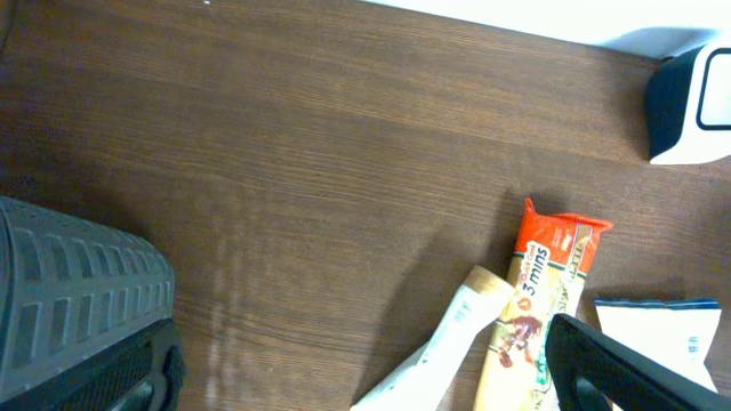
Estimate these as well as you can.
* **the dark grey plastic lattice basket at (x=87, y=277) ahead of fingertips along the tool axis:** 12.2 cm
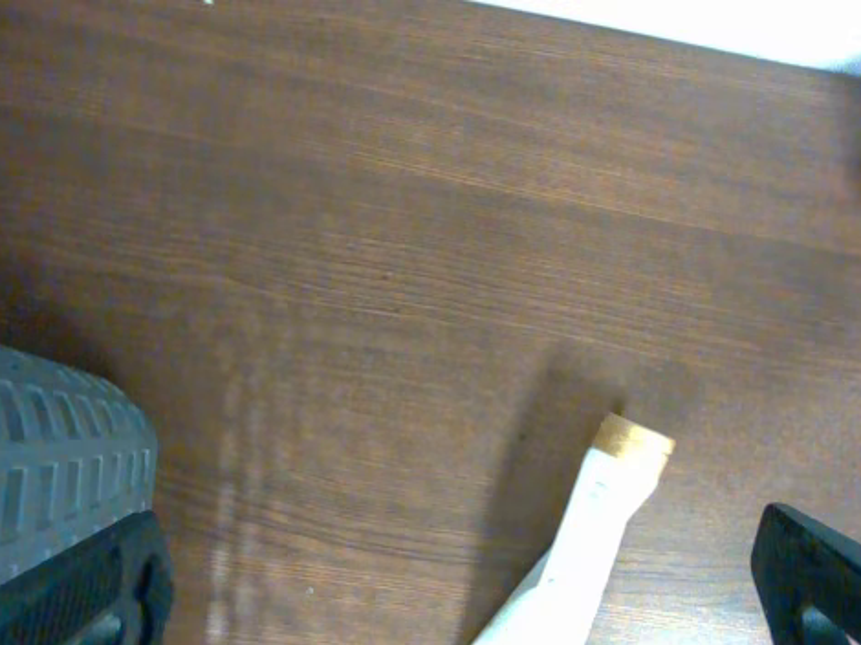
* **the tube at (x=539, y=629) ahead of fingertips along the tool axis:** 20.5 cm
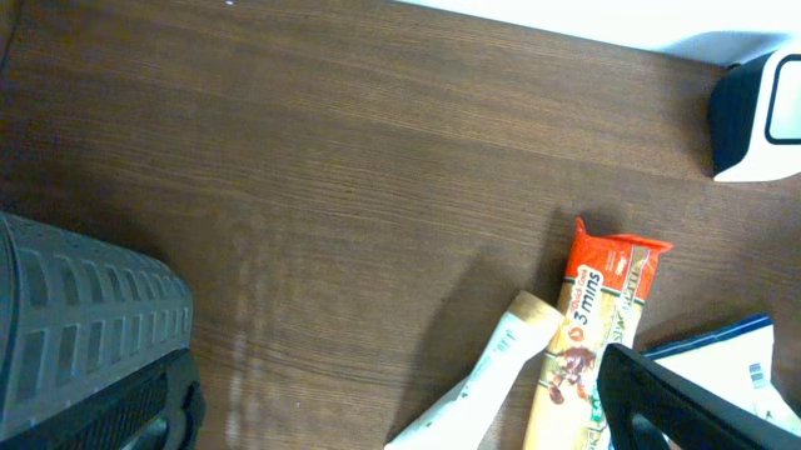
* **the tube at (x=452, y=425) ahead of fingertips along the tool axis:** 18.7 cm
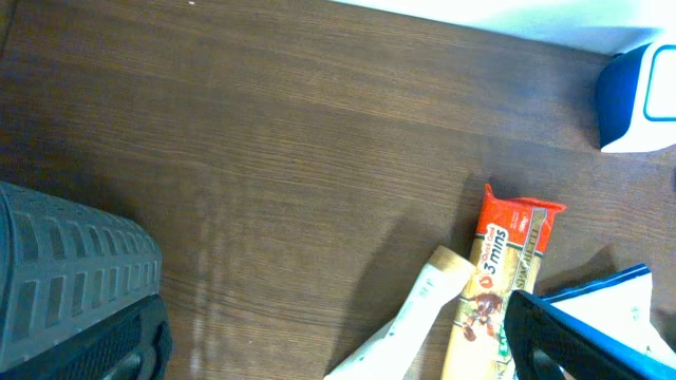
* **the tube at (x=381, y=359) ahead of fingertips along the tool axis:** 18.6 cm
